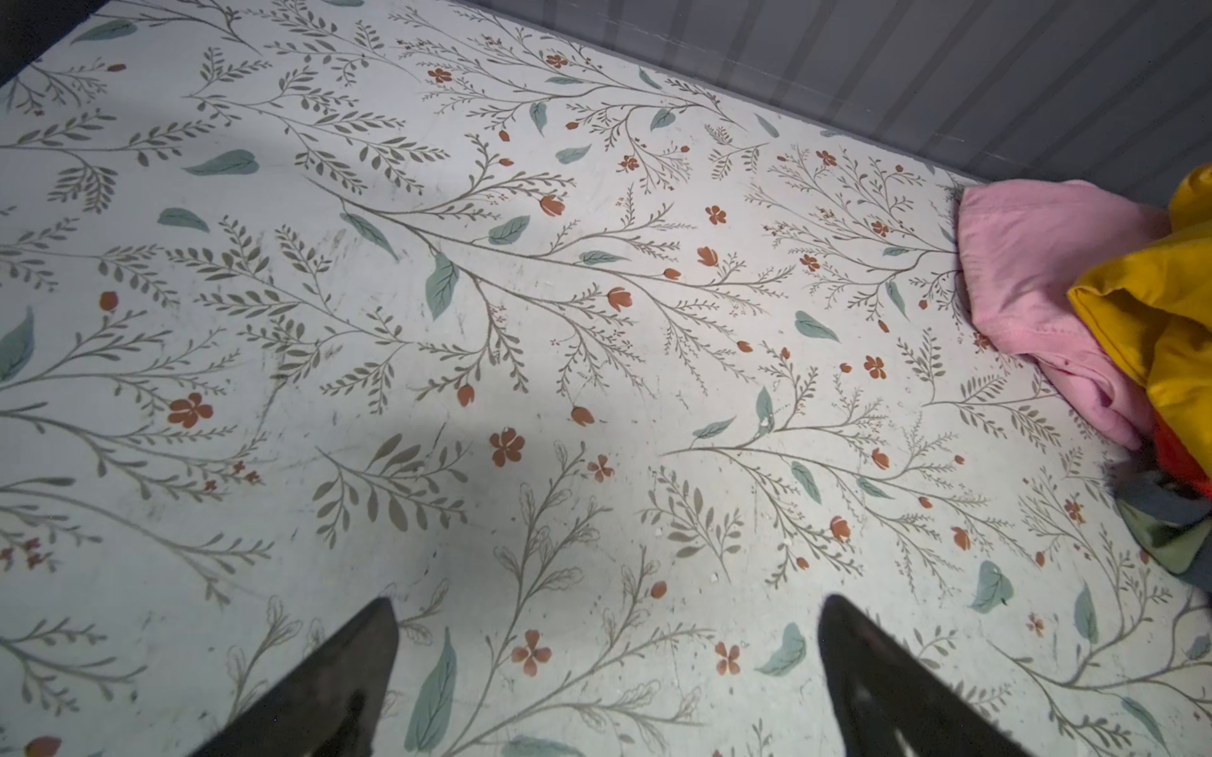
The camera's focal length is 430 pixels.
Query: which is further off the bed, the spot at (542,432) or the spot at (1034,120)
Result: spot at (1034,120)
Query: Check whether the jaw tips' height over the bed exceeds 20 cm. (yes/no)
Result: no
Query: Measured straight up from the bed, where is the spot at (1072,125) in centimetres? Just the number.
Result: 4.6
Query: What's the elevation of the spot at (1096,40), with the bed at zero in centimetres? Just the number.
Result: 9.9
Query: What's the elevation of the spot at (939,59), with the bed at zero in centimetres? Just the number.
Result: 5.4
